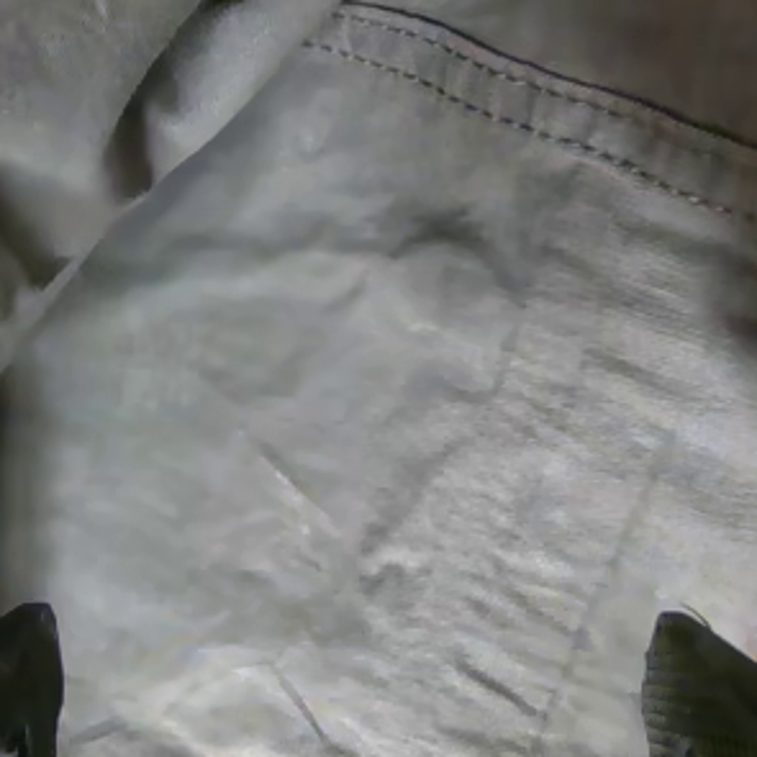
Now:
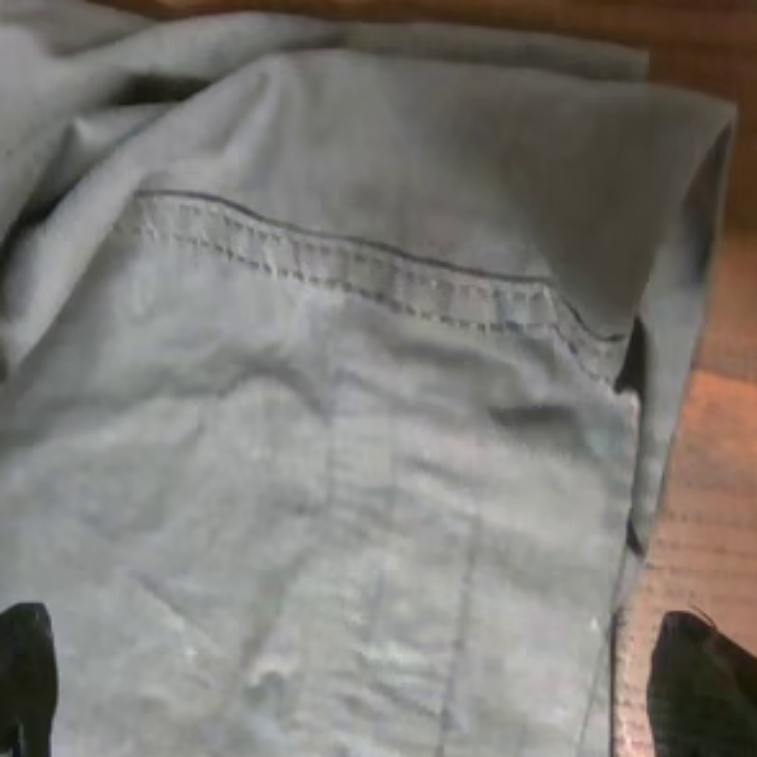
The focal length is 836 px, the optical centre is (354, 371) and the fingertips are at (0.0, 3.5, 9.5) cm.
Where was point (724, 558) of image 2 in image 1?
out of view
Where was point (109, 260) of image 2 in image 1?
[286, 79]
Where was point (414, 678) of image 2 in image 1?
[554, 592]
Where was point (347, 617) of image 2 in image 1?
[492, 517]
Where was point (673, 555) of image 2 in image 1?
out of view
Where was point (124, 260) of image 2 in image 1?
[304, 82]
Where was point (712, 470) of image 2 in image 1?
out of view
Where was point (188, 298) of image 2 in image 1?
[373, 138]
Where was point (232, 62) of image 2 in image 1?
out of view
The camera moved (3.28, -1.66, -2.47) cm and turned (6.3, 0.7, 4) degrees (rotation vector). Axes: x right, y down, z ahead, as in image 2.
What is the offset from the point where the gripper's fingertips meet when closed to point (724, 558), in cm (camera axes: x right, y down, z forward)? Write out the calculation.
Same point in image 1: out of view, so can't triangulate
Depth: about 15.9 cm
Right of the camera = (x - centre x) * depth / focal length = (724 - 354) * 15.9 / 836 = 7.0 cm
Down from the camera = (y - centre y) * depth / focal length = (558 - 371) * 15.9 / 836 = 3.6 cm
Offset = (right, down, depth) - fingertips = (7.0, 3.6, 15.9) - (0.0, 3.5, 9.5) = (7.0, 0.1, 6.4) cm
Between the fingers? no
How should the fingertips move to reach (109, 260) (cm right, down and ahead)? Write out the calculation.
Same point in image 1: (286, 79)
Lens distortion: small
Corrected for the turn = (286, 79) rotated by (-6.3, -0.7, -4) degrees = (262, 184)
Parallax in x = 262 - 109 = 153 px
Pixels from centre = 262 - 354 = -92 px
Depth = (focal length * move right - pixels from centre * move ahead) / parallax = (836 * 3.28 - (-92) * (-2.47)) / 153 = (2742.08 - 227.24) / 153 = 2514.84 / 153 = 16.4 cm
Right of the camera = (x - centre x) * depth / focal length = (109 - 354) * 16.4 / 836 = -4.8 cm
Down from the camera = (y - centre y) * depth / focal length = (260 - 371) * 16.4 / 836 = -2.2 cm
Offset = (right, down, depth) - fingertips = (-4.8, -2.2, 16.4) - (0.0, 3.5, 9.5) = (-4.8, -5.7, 6.9) cm
Between the fingers? no
